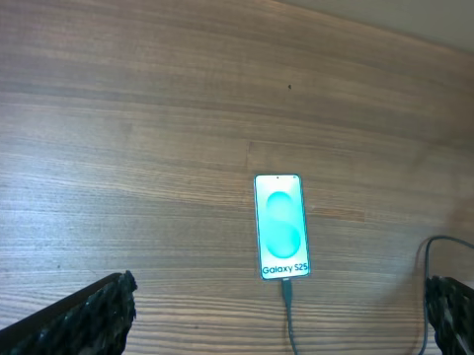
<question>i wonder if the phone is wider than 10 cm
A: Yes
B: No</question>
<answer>B</answer>
